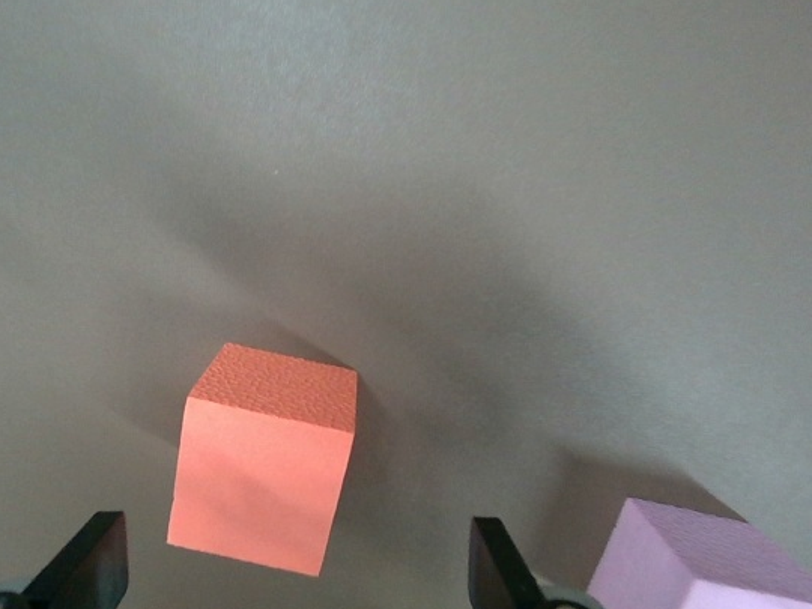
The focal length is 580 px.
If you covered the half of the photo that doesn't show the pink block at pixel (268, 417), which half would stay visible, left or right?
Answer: Left.
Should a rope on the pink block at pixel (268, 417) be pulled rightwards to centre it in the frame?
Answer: Yes.
